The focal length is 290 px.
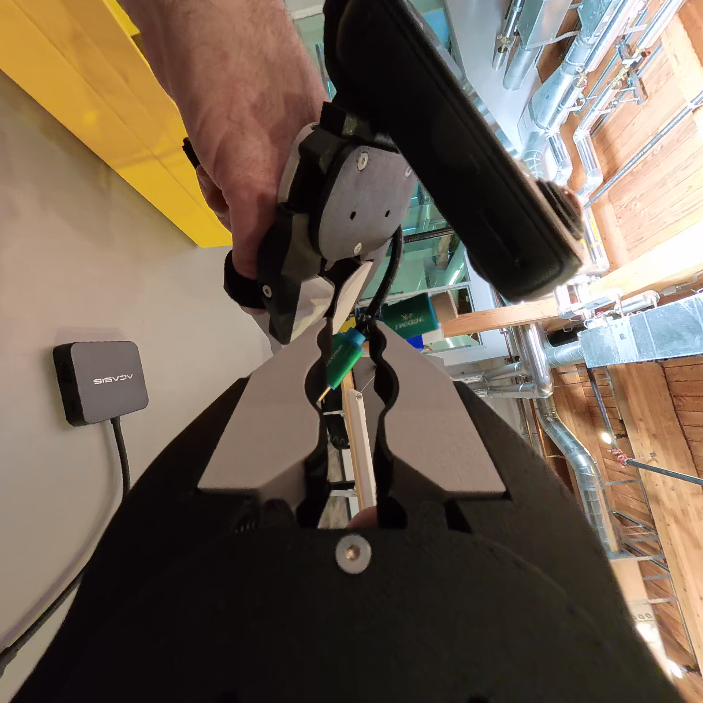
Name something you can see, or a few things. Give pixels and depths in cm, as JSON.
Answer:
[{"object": "grey switch", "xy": [99, 381], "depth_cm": 22.4}]

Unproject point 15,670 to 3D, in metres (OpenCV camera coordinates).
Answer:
(-0.183, 0.174, 0.161)

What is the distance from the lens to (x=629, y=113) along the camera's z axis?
2.625 metres

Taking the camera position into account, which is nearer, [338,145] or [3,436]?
[338,145]

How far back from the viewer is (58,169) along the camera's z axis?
235mm

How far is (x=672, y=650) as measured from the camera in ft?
10.248

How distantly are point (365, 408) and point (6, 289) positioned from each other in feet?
1.467

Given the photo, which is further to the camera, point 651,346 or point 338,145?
point 651,346

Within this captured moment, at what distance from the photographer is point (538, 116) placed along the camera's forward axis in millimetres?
2813

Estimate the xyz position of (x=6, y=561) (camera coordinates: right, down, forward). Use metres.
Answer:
(-0.193, 0.118, 0.165)

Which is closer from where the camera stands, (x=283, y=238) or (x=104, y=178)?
(x=283, y=238)

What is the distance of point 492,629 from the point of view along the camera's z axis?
0.042 meters

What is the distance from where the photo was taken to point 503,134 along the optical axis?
3.442 m

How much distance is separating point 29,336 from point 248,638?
25.6cm

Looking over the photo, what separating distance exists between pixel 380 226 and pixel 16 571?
28.1cm

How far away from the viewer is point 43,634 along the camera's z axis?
17.5 cm

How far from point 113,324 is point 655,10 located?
141.49 inches

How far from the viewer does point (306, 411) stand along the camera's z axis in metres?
0.083
